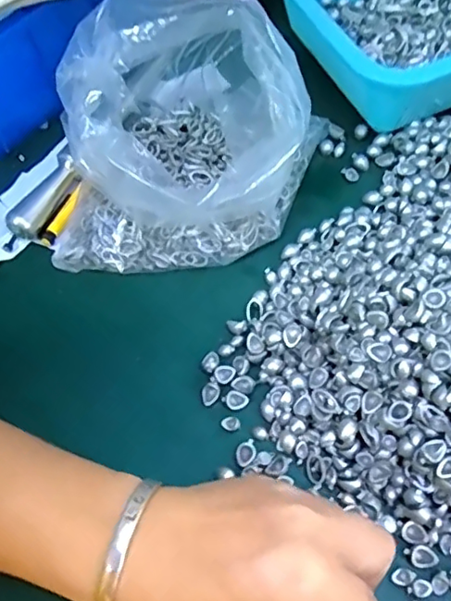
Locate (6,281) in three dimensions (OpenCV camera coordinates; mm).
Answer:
(-144, -12, 382)

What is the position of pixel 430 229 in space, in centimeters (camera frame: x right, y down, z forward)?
(12.2, -4.2, 34.7)

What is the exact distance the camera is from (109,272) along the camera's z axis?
370 mm

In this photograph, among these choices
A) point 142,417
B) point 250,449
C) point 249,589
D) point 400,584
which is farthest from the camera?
point 142,417

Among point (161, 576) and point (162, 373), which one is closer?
point (161, 576)

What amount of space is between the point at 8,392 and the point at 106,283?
94mm

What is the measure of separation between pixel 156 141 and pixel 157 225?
63 mm

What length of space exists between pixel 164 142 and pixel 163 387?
0.162 meters

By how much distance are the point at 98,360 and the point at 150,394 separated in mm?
43

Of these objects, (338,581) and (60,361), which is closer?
(338,581)

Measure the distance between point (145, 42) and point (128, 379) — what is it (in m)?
0.213

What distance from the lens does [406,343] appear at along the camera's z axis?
11.50 inches

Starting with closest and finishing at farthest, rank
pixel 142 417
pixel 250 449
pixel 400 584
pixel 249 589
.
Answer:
1. pixel 249 589
2. pixel 400 584
3. pixel 250 449
4. pixel 142 417

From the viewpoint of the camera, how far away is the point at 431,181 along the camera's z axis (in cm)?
37.6

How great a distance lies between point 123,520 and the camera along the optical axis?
22.3 cm

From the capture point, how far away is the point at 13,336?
0.371 meters

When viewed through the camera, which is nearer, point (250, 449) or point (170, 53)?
point (250, 449)

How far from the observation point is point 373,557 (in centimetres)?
23.2

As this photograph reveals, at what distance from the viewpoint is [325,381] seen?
312 mm

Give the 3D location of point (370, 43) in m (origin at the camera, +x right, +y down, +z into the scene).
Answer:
(0.108, -0.191, 0.439)

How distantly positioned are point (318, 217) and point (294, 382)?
0.397 feet

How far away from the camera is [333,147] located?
1.330 ft

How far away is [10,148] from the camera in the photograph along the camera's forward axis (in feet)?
1.405
